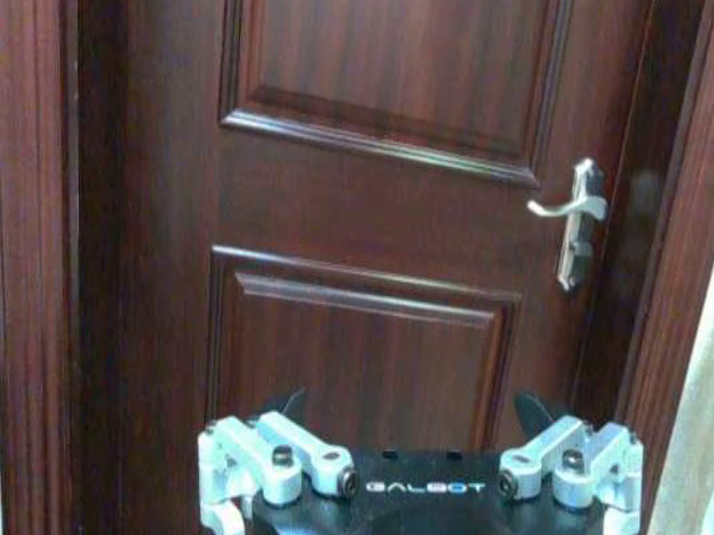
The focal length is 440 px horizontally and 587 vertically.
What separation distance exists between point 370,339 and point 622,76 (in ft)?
1.424

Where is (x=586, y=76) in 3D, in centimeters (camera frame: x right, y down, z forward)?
(30.5, -19.1, 55.2)

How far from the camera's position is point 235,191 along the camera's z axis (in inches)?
22.13

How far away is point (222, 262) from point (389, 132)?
250 millimetres

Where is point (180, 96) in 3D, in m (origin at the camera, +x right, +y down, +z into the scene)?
(-0.212, -0.155, 0.537)

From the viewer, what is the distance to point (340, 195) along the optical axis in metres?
0.569

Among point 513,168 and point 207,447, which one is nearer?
point 207,447

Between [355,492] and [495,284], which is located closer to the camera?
[355,492]

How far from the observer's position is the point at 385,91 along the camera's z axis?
1.796ft

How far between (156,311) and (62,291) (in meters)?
0.124

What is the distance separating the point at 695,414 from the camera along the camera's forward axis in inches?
21.22

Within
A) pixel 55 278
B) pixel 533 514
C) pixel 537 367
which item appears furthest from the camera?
pixel 537 367

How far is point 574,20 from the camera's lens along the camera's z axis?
53.8cm

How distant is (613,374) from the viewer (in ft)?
1.813

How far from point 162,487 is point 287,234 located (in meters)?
0.328

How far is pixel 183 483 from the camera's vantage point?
0.637m

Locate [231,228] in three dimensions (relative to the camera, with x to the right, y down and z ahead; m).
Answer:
(-0.160, -0.038, 0.570)

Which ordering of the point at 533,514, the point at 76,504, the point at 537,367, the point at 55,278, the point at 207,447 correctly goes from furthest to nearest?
the point at 537,367 → the point at 76,504 → the point at 55,278 → the point at 207,447 → the point at 533,514

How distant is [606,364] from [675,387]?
0.080m

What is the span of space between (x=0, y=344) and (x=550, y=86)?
2.190 feet

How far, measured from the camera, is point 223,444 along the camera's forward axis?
0.149m

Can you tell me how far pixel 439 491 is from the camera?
12.2 centimetres

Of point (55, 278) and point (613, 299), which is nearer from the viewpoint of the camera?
point (55, 278)
